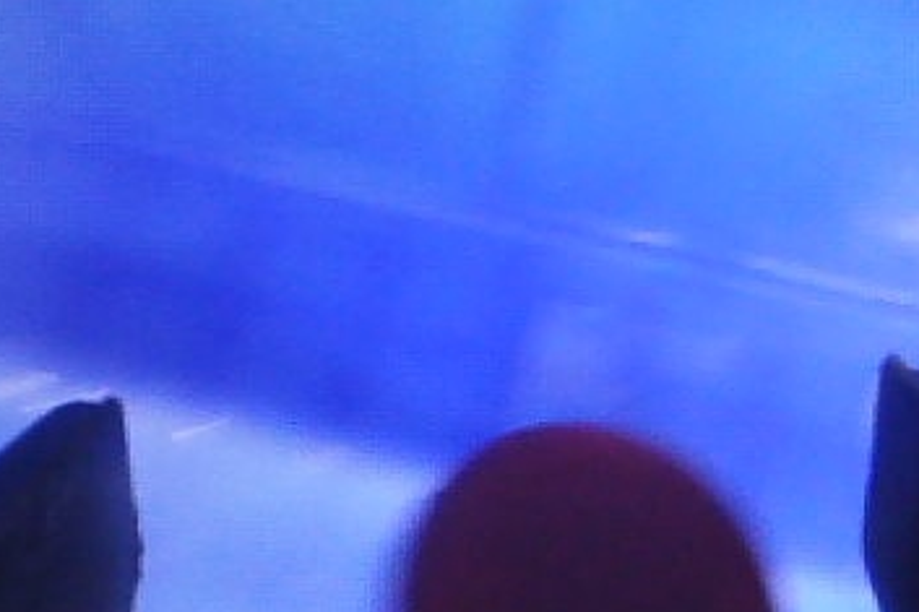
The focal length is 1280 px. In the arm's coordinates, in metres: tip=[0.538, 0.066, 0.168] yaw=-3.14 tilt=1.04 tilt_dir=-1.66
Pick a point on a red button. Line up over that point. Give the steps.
Red button: at (594, 605)
Going straight down, the gripper lands at: (494, 530)
Offset right in the picture ≈ 0.010 m
Offset up in the picture ≈ -0.007 m
Picture right, in the arm's axes = (cos(yaw), sin(yaw)) = (cos(-3.14), sin(-3.14)) = (-1.000, -0.002)
Picture up, in the arm's axes = (-sin(yaw), cos(yaw)) = (0.002, -1.000)
Move = offset right * picture right + offset up * picture up = 0.010 * (-1.000, -0.002) + (-0.007) * (0.002, -1.000) = (-0.010, 0.007) m
Target = tip + move = (0.538, 0.066) + (-0.010, 0.007) = (0.528, 0.073) m
Distance to move = sqrt((-0.010)^2 + 0.007^2) = 0.012 m
Lined up already (within 0.02 m)? 0.012 < 0.02, so yes
